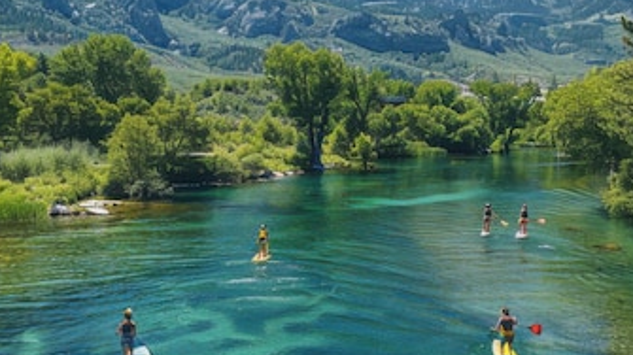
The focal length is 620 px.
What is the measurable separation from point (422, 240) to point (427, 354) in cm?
2238

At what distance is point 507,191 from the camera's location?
74.9 metres

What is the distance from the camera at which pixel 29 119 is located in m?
80.6

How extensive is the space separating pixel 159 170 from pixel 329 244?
36.6 meters

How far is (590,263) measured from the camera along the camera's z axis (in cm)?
3877

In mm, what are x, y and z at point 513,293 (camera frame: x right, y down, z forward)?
(10317, 6100, 32440)

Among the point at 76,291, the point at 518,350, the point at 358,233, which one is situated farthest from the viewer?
the point at 358,233

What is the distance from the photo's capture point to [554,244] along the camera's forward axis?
44.8m

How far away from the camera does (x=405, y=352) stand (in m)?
24.4

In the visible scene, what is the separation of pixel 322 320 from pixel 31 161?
48.9 metres

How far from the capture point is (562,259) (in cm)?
4001

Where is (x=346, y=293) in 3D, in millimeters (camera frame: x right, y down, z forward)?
(1592, 6088, 32552)

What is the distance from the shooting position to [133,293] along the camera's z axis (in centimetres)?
3207

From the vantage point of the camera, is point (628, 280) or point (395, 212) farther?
point (395, 212)

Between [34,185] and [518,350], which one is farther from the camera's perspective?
[34,185]

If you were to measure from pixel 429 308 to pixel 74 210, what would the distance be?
126ft

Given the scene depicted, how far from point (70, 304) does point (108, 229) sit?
20.0m

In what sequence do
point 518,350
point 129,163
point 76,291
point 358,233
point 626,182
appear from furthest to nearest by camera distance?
point 129,163, point 626,182, point 358,233, point 76,291, point 518,350

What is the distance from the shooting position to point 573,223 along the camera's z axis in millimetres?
53470

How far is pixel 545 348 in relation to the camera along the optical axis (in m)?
24.6

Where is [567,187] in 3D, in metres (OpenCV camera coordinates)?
(32.25, 1.34, 79.07)

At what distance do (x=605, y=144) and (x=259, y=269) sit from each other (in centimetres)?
4868

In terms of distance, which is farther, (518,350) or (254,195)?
(254,195)
